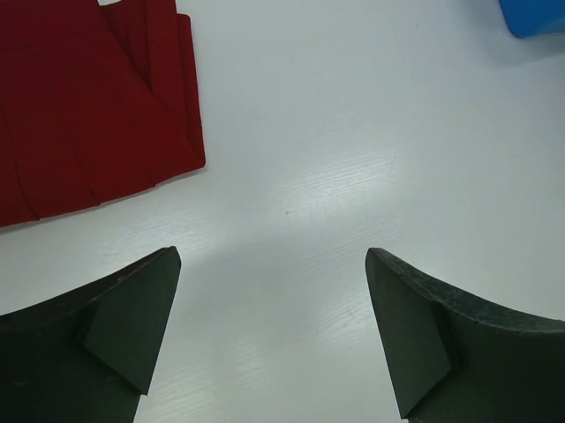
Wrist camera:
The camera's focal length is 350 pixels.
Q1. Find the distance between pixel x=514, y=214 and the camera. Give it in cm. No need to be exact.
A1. Approx. 46 centimeters

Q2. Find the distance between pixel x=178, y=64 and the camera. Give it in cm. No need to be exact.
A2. Approx. 35 centimeters

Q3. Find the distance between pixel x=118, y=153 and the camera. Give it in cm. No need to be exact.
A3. Approx. 33 centimeters

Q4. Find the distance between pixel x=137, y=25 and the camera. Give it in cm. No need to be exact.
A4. Approx. 35 centimeters

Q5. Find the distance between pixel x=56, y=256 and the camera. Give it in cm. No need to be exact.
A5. Approx. 34 centimeters

